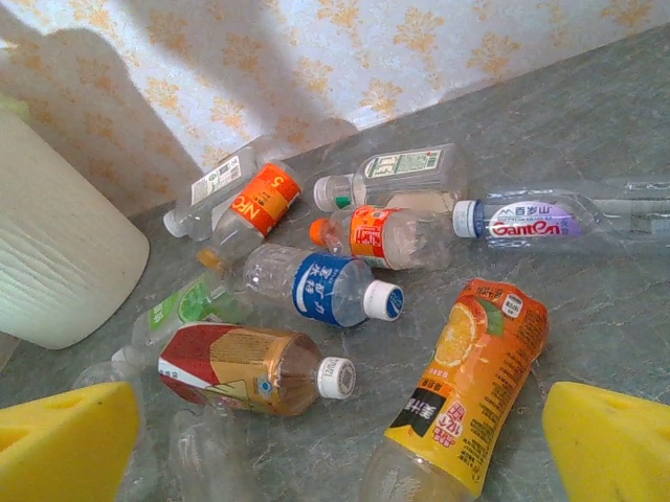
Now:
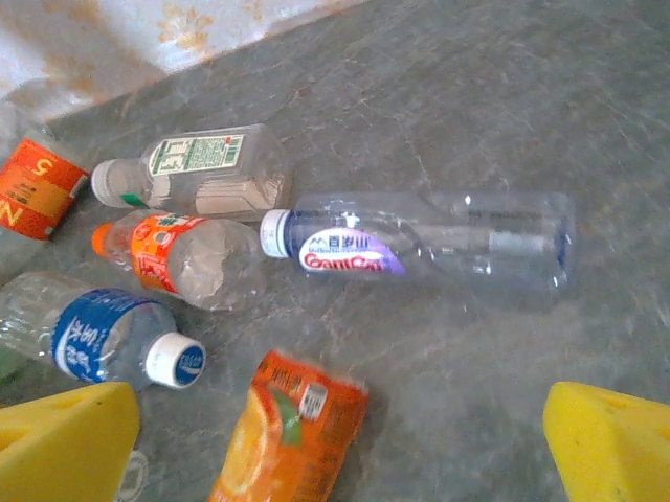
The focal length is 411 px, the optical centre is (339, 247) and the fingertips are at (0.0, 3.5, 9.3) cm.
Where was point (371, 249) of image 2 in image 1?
[552, 214]
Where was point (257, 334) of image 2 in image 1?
[440, 296]
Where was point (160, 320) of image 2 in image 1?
[370, 274]
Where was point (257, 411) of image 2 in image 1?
[465, 313]
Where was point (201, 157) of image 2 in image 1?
[407, 165]
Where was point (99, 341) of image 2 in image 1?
[333, 276]
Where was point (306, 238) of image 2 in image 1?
[495, 211]
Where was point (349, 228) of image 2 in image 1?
[532, 201]
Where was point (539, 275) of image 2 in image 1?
out of view
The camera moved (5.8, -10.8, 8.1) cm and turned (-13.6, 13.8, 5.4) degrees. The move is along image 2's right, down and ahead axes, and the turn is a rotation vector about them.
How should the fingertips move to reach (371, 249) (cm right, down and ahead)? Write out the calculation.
Same point in image 1: (552, 214)
Lens distortion: small
With the camera's turn undone = (552, 214) rotated by (13.6, -13.8, -5.4) degrees = (437, 104)
Parallax in y = 104 - 249 = -145 px
Pixels from centre = 104 - 247 = -143 px
Depth = (focal length * move down - pixels from centre * move ahead) / parallax = (411 * (-10.8) - (-143) * 8.1) / (-145) = (-4438.8 - (-1158.3)) / (-145) = -3280.5 / (-145) = 22.6 cm
Right of the camera = (x - centre x) * depth / focal length = (371 - 339) * 22.6 / 411 = 1.8 cm
Down from the camera = (y - centre y) * depth / focal length = (249 - 247) * 22.6 / 411 = 0.1 cm
Offset = (right, down, depth) - fingertips = (1.8, 0.1, 22.6) - (0.0, 3.5, 9.3) = (1.8, -3.4, 13.3) cm
Between the fingers? no
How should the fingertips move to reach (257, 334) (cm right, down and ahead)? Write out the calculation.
Same point in image 1: (440, 296)
Lens distortion: small
With the camera's turn undone = (440, 296) rotated by (13.6, -13.8, -5.4) degrees = (338, 193)
Parallax in y = 193 - 334 = -141 px
Pixels from centre = 193 - 247 = -54 px
Depth = (focal length * move down - pixels from centre * move ahead) / parallax = (411 * (-10.8) - (-54) * 8.1) / (-141) = (-4438.8 - (-437.4)) / (-141) = -4001.4 / (-141) = 28.4 cm
Right of the camera = (x - centre x) * depth / focal length = (257 - 339) * 28.4 / 411 = -5.7 cm
Down from the camera = (y - centre y) * depth / focal length = (334 - 247) * 28.4 / 411 = 6.0 cm
Offset = (right, down, depth) - fingertips = (-5.7, 6.0, 28.4) - (0.0, 3.5, 9.3) = (-5.7, 2.5, 19.1) cm
Between the fingers? no
